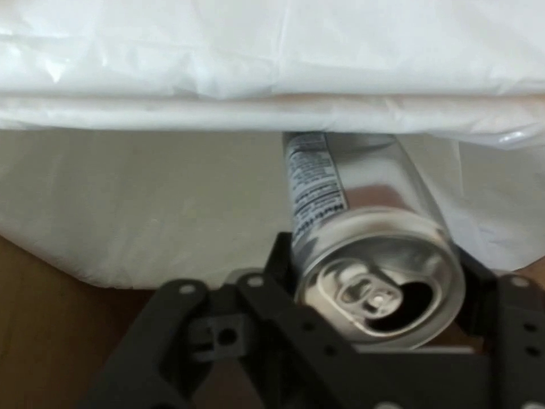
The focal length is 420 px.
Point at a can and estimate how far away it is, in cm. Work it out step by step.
Location: (372, 249)
Edge pixels: (292, 244), (448, 233)
Size in pixels = √((448 − 292)² + (244 − 233)²) = 156 px
True size ≈ 5.1 cm
Distance = focal length × true size / size in pixels = 420 × 5.1 / 156 = 13.7 cm
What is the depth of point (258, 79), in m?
0.142
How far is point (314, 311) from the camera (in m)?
0.099
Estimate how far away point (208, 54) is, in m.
0.138
